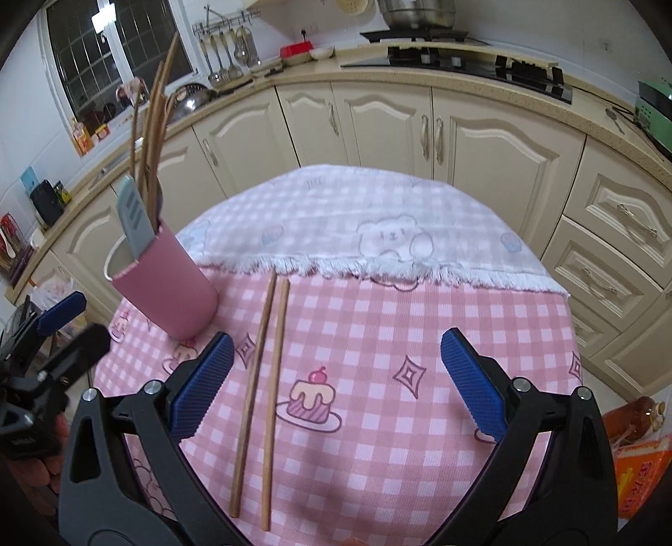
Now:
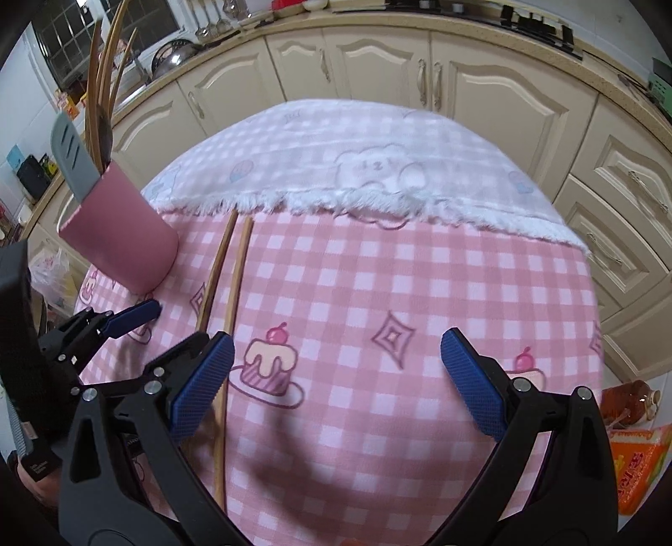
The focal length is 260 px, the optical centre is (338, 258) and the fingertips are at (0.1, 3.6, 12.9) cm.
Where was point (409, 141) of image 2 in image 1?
[418, 211]
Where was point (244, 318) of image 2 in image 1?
[288, 363]
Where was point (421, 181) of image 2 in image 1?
[428, 249]
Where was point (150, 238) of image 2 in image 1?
[195, 293]
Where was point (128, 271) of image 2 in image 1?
[174, 320]
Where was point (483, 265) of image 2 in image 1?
[478, 316]
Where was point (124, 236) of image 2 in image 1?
[175, 290]
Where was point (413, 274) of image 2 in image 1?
[423, 327]
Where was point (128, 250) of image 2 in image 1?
[177, 302]
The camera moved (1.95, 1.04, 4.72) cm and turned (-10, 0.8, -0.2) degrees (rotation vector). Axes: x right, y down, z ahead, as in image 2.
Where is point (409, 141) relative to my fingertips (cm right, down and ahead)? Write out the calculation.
Match in image 1: (418, 211)
Lens distortion: too large to triangulate
Depth ≈ 22.6 cm
Right of the camera ≈ 6.9 cm
Down from the camera ≈ -11.3 cm
From the fingertips = (right, down, depth) − fingertips = (6.9, -11.3, 22.6) − (0.1, 3.6, 12.9) = (6.8, -14.9, 9.7) cm
Would the fingertips close on that exact spot? no
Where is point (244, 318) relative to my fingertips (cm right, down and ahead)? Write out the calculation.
Match in image 1: (288, 363)
Lens distortion: small
Without the rotation = (288, 363) rotated by (10, -0.8, 0.2) degrees = (287, 313)
Shift in x = 287 − 244 = 43 px
Pixels from centre = 287 − 338 = -51 px
Depth = (focal length × move right − pixels from centre × move ahead) ÷ shift = (260 × 1.95 − (-51) × 4.72) ÷ 43 = (507 − (-240.72)) ÷ 43 = 747.72 ÷ 43 = 17.4 cm
Right of the camera ≈ -6.7 cm
Down from the camera ≈ 4.3 cm
From the fingertips = (right, down, depth) − fingertips = (-6.7, 4.3, 17.4) − (0.1, 3.6, 12.9) = (-6.8, 0.7, 4.5) cm
Would the fingertips close on that exact spot? no
